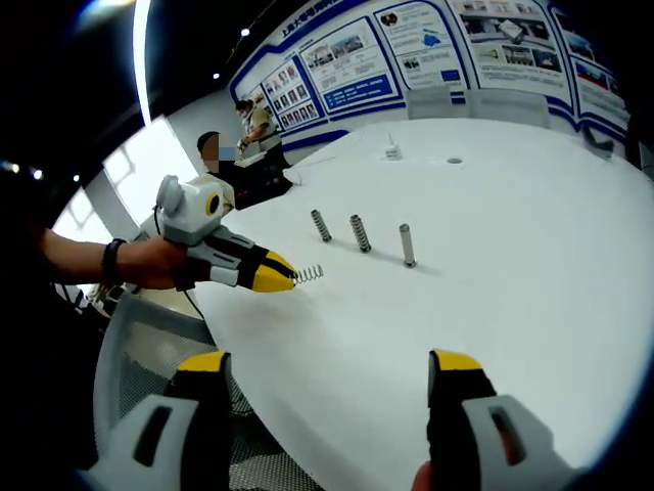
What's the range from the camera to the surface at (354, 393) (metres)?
0.166 m
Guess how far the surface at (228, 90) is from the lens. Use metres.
3.361 m
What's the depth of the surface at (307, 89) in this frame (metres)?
2.351 m
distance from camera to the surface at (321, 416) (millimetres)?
156 mm
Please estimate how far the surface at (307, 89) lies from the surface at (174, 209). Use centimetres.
312.3 cm
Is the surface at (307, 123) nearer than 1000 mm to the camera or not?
nope
